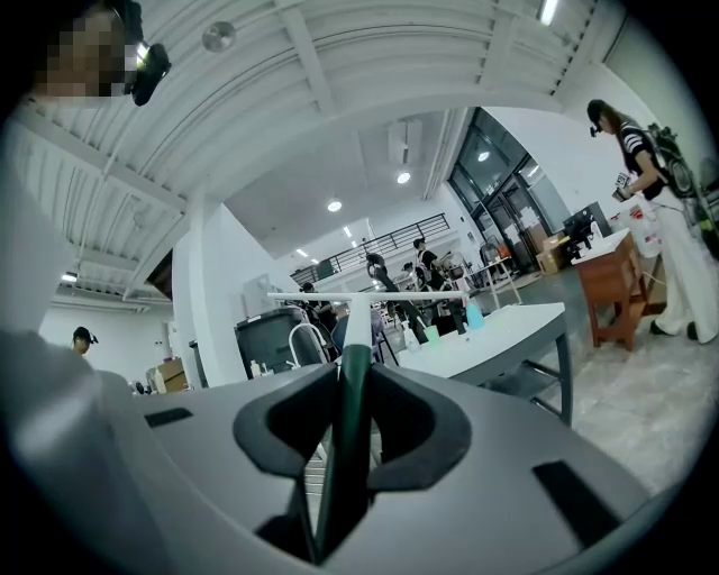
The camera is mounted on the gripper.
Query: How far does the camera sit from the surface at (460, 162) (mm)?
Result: The depth of the surface at (460, 162) is 4350 millimetres.
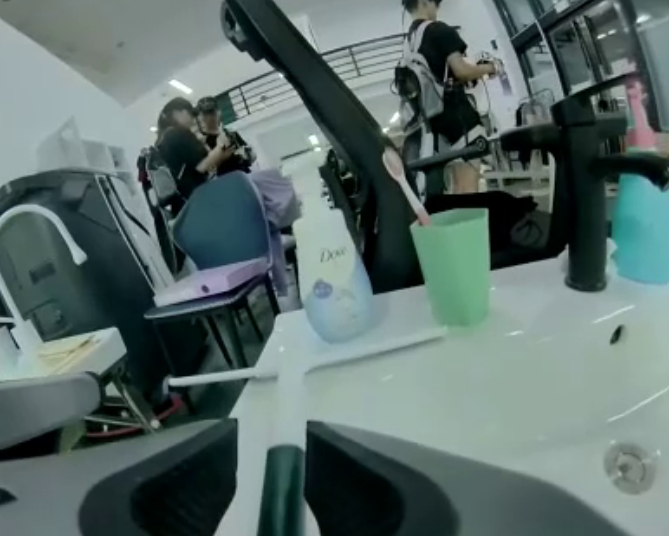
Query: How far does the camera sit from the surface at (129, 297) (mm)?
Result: The depth of the surface at (129, 297) is 788 millimetres.
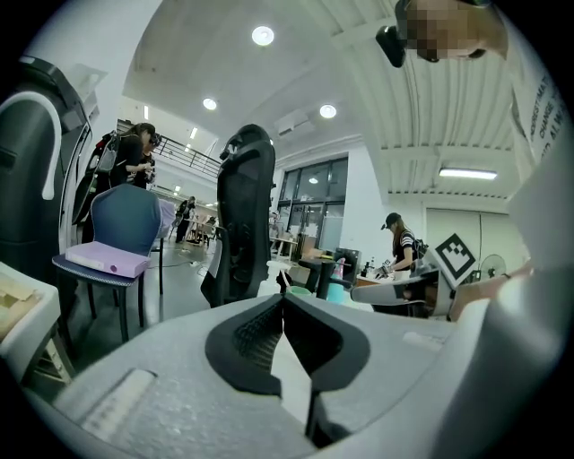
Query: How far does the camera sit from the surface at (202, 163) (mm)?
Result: The depth of the surface at (202, 163) is 4602 millimetres.
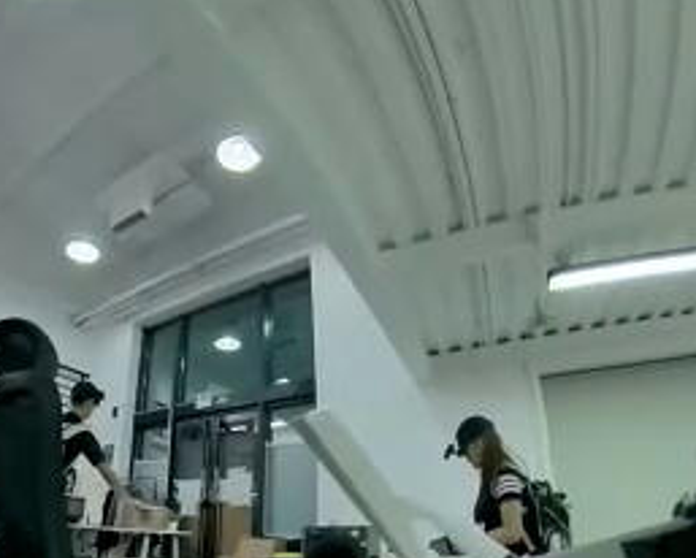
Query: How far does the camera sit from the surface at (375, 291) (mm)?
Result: The depth of the surface at (375, 291) is 2991 millimetres.
